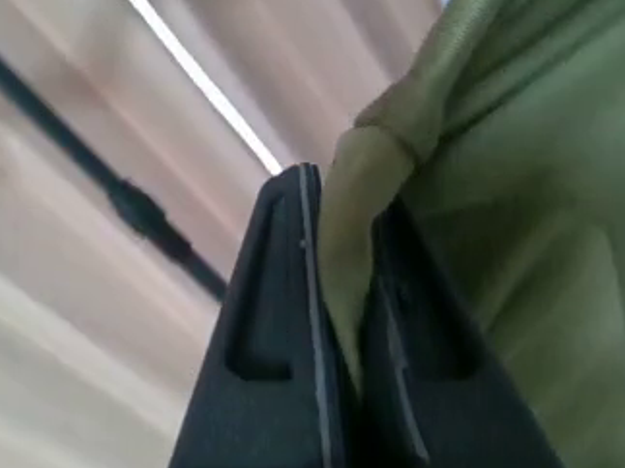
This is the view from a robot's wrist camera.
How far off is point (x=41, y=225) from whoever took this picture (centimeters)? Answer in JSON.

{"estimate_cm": 76.8}

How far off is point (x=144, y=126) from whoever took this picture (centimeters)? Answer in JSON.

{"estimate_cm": 73.9}

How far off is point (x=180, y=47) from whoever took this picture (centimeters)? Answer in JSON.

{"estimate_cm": 69.0}

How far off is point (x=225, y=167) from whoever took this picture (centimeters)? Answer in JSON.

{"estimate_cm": 81.0}

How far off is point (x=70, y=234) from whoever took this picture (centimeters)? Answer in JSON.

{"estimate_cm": 78.9}

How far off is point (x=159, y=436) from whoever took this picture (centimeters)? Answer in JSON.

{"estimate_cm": 110.8}

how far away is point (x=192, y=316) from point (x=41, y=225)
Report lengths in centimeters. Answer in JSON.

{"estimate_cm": 27.3}

